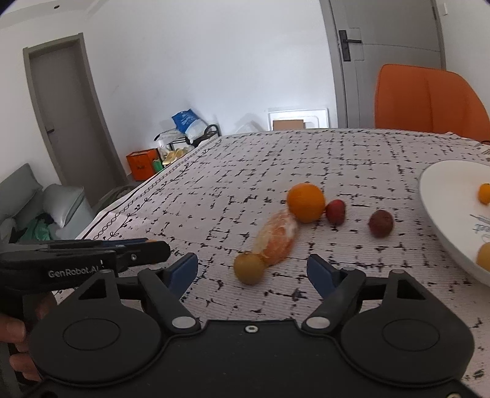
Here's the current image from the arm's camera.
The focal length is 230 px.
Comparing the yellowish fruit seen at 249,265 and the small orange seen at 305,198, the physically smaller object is the yellowish fruit.
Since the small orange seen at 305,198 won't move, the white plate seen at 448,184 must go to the left in the image to meet it.
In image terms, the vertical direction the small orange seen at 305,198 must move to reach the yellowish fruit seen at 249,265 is down.
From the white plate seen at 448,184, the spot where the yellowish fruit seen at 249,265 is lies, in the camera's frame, 23.3 centimetres to the left, 7.0 centimetres down and 2.2 centimetres back.
